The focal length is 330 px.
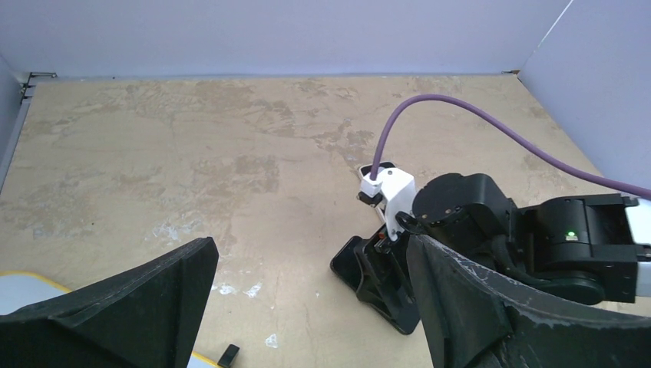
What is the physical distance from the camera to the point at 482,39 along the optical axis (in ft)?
2.678

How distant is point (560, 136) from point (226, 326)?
830mm

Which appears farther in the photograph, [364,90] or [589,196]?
[364,90]

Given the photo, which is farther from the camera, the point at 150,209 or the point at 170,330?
the point at 150,209

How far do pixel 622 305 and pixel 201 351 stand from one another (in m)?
0.655

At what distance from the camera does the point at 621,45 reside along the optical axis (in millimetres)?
704

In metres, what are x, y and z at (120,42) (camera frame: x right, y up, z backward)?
(-0.390, 0.268, -0.605)

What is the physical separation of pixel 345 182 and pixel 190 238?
26.6 centimetres

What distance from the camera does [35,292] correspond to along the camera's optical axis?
360mm

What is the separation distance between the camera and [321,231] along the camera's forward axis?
1.700 feet

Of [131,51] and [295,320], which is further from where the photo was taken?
[131,51]

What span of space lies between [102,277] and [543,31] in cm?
108.2

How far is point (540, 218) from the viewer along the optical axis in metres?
0.278

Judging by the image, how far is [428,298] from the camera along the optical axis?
0.123 metres

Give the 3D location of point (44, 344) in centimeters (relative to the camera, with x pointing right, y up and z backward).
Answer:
(-5.1, -2.8, -5.8)

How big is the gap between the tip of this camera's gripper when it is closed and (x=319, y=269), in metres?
0.346

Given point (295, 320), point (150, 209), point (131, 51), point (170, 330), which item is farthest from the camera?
point (131, 51)

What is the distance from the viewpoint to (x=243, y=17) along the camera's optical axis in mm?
626

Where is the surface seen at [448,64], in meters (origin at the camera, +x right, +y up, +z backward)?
(0.307, 0.320, -0.853)

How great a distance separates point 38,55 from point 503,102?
0.984 meters

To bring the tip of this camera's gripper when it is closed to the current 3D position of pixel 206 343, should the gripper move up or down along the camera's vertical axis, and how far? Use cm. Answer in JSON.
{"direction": "down", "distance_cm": 16.5}

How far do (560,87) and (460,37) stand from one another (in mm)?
300

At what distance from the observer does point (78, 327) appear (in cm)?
6.6

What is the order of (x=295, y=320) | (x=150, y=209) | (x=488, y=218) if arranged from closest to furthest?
(x=488, y=218), (x=295, y=320), (x=150, y=209)

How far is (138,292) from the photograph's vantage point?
87 mm

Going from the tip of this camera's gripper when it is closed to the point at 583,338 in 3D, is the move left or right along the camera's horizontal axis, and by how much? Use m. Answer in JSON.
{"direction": "right", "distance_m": 0.047}

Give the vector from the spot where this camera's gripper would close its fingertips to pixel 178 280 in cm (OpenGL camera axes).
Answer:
(-4.3, -0.6, 3.9)
